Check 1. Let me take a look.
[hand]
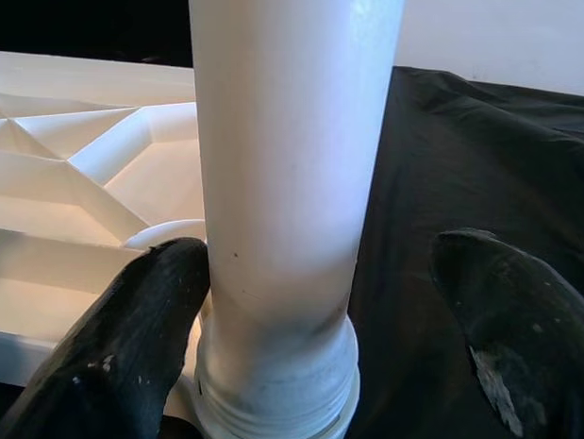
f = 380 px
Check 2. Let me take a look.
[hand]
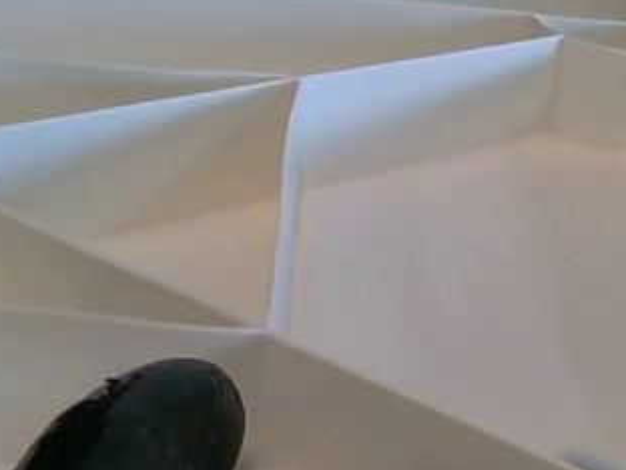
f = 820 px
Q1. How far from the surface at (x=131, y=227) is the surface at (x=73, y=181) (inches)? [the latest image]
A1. 0.8 inches

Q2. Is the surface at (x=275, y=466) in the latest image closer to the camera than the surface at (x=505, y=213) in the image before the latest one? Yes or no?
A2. Yes

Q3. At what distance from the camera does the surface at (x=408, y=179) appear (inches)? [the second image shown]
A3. 9.6 inches

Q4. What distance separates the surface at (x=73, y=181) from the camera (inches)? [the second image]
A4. 7.5 inches

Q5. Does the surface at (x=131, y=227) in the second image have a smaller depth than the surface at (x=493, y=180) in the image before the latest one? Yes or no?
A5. Yes

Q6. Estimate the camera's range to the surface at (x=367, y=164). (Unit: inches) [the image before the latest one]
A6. 3.0 inches

